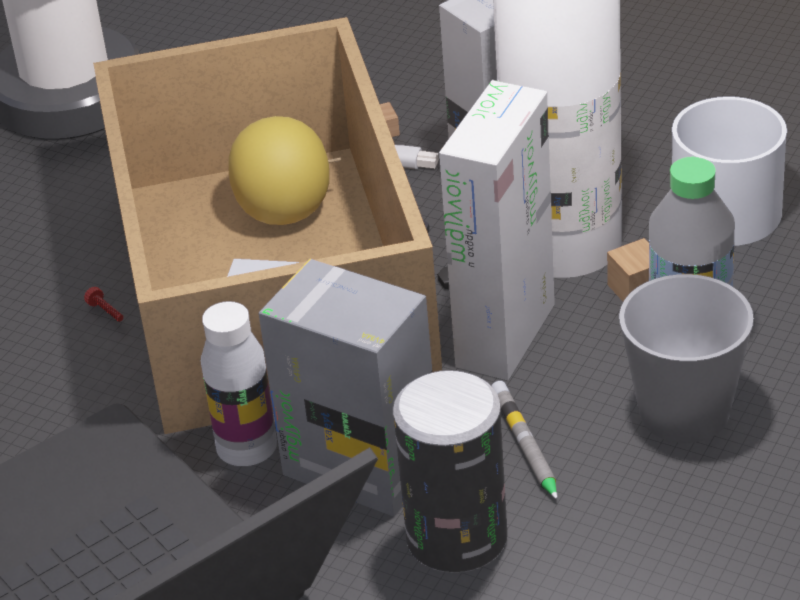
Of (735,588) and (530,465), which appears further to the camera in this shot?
(530,465)

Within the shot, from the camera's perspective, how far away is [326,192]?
5.355 ft

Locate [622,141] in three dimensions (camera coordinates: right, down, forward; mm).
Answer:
(179, -128, 1706)

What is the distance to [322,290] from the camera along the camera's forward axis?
4.457 ft

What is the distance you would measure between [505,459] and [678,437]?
118 mm

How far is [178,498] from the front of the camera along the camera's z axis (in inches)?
55.67

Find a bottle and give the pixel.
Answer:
(237, 387)

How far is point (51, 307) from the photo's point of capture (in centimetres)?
159.7

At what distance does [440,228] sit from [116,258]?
0.251 m

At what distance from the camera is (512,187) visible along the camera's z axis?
4.638ft

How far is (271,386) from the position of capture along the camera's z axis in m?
1.387

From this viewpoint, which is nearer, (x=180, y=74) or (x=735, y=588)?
(x=735, y=588)

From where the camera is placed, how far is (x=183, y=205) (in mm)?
1678

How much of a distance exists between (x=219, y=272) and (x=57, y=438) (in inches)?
8.24

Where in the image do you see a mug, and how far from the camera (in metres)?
(738, 140), 1.628 metres

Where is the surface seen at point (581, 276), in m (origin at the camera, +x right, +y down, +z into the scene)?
(0.135, -0.018, 1.580)

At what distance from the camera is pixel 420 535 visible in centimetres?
134.5

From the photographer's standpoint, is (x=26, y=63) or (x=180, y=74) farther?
(x=26, y=63)

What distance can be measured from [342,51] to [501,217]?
0.960 ft
